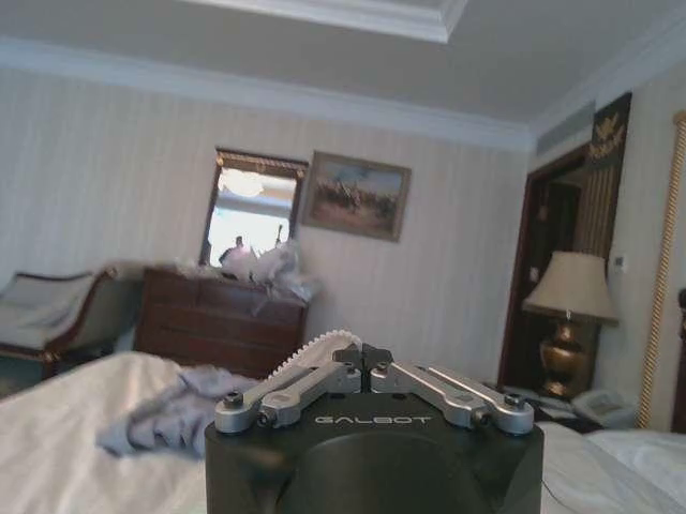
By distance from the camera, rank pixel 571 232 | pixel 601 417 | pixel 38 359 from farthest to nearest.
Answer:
pixel 571 232 > pixel 38 359 > pixel 601 417

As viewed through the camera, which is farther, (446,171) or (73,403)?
(446,171)

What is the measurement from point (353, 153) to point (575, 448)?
2757mm

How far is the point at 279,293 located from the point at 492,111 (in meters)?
2.196

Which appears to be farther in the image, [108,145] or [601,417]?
[108,145]

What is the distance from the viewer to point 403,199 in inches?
135.42

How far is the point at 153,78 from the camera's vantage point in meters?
3.469

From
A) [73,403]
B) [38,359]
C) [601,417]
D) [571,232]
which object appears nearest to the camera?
[73,403]

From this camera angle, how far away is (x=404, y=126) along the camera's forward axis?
3476mm

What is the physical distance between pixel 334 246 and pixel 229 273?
2.867 feet

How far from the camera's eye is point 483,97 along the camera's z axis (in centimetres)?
311.6

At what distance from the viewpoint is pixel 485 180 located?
3464 mm

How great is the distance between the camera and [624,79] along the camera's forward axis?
2341mm

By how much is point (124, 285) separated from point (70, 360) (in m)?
0.620

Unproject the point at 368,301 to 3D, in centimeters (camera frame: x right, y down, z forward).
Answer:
(24.5, 33.9, 340.4)

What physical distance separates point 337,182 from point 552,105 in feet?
5.559

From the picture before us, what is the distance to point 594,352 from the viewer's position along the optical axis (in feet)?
7.176

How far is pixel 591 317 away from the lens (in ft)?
6.385

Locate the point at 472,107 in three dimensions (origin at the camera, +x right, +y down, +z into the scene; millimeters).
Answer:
(1061, -1202, 3304)

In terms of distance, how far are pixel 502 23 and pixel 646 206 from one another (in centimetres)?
121.4

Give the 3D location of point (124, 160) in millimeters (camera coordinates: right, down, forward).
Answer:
(-1751, -820, 3436)

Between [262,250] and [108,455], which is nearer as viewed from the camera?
[108,455]

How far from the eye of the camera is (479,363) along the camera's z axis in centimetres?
338.8
